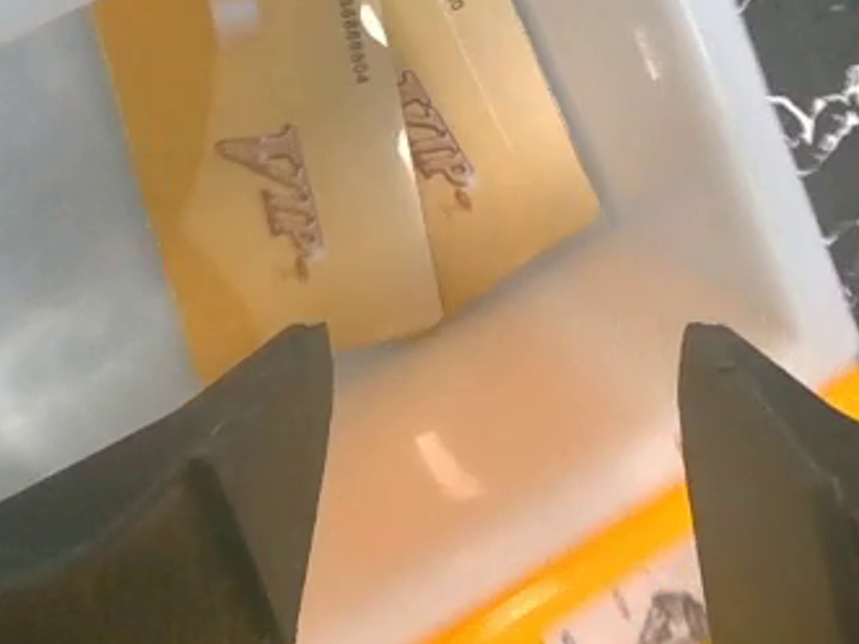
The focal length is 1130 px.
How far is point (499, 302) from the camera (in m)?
0.245
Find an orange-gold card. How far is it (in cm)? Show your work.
Pixel: (245, 37)
Edges: (140, 184), (401, 125)
Span in the image = √((401 − 140)² + (184 − 125)²) = 268 px
True span ≈ 5.3 cm
Distance from the camera = focal length × true span ÷ span in the image = 1130 × 5.3 ÷ 268 = 22.3 cm
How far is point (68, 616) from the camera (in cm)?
6.7
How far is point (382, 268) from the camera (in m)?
0.239
